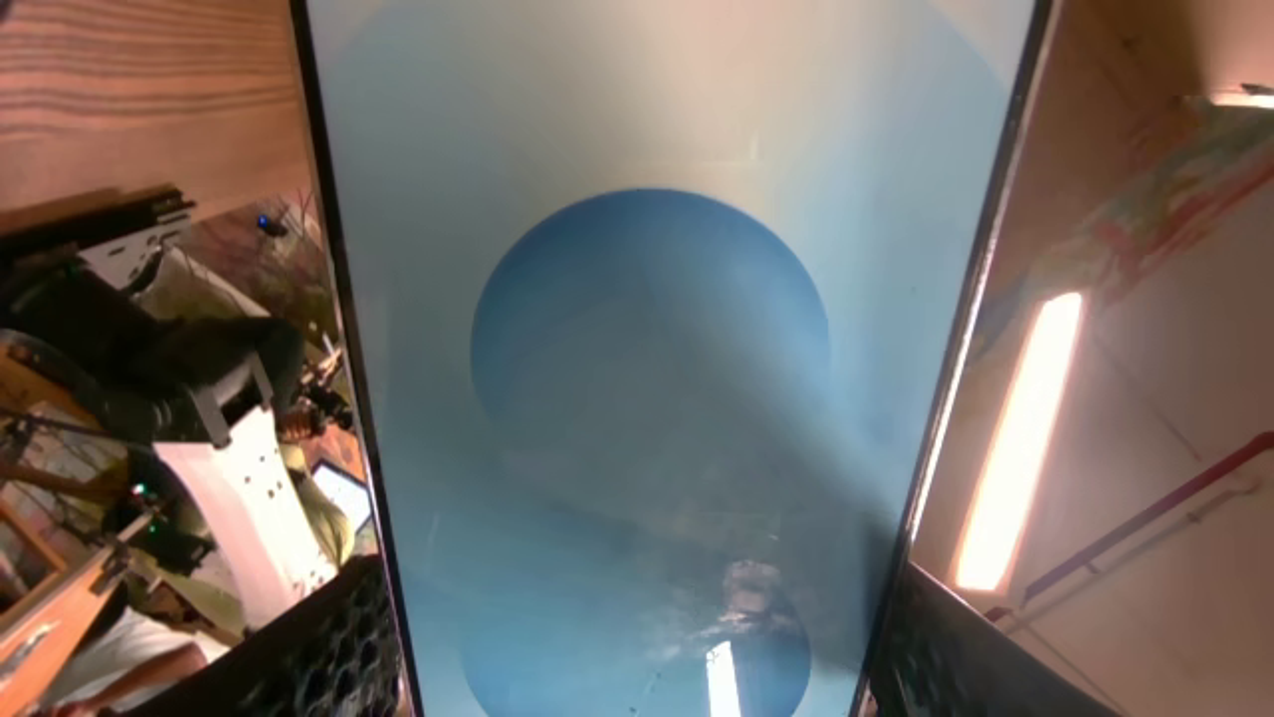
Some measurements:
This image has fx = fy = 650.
In standard image pixel coordinates, would the check x(the phone at column 661, row 192) > x(the long light at column 1020, row 445) pass? Answer in JSON. Answer: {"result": "no"}
If I exchange the positions of the long light at column 1020, row 445 and the phone at column 661, row 192, which way does the phone at column 661, row 192 travel in this photo, left or right? Answer in JSON. Answer: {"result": "right"}
